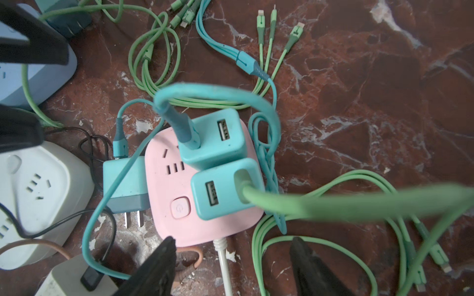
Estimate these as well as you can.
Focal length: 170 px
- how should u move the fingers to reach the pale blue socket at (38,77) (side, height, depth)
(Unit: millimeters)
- Left by 209 mm, up by 71 mm, forward by 138 mm.
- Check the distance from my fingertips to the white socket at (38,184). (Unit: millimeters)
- 188 mm.
